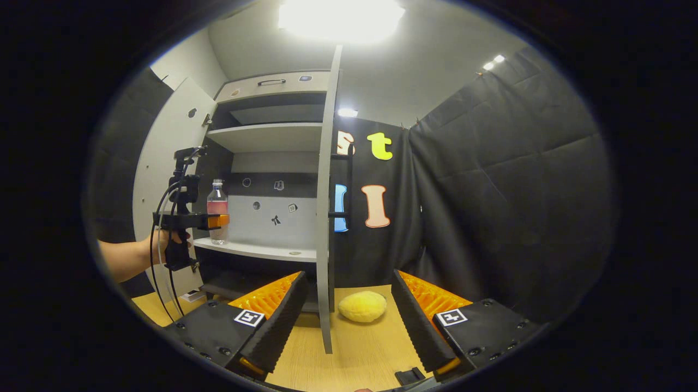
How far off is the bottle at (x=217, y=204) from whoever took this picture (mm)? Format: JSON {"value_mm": 475}
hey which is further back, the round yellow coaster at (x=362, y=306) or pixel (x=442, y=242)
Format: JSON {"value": "pixel (x=442, y=242)"}
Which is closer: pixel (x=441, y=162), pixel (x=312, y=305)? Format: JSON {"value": "pixel (x=312, y=305)"}
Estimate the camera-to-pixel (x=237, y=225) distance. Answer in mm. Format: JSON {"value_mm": 722}
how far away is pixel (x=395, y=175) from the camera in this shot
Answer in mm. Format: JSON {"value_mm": 1254}
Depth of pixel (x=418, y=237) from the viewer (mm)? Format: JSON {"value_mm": 1175}
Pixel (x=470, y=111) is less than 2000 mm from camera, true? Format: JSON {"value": true}
